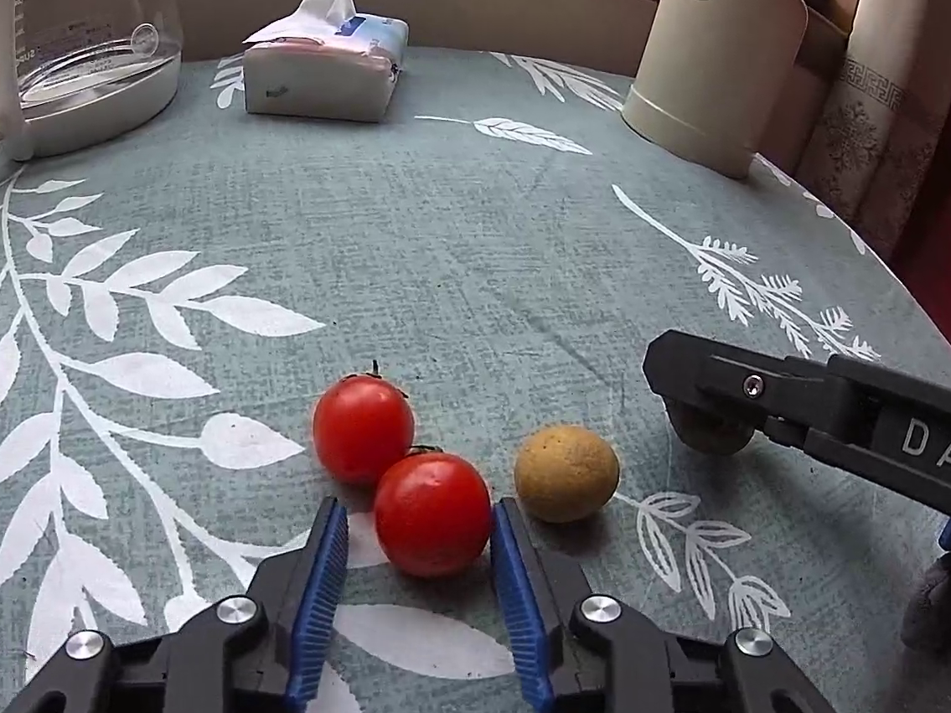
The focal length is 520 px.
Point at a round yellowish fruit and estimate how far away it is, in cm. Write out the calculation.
Pixel: (567, 475)
Edge pixels: (566, 424), (566, 524)
Size in the image = 524 - 424 = 100 px
Physical size ≈ 2.6 cm
Distance from the camera = focal length · physical size / size in the image = 520 · 2.6 / 100 = 13.5 cm
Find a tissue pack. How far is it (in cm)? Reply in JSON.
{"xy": [324, 63], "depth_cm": 26.3}
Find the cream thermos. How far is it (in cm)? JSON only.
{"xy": [722, 38], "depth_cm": 26.7}
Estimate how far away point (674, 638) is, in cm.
7.3
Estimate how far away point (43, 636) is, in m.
0.095
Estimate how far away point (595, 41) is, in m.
0.509
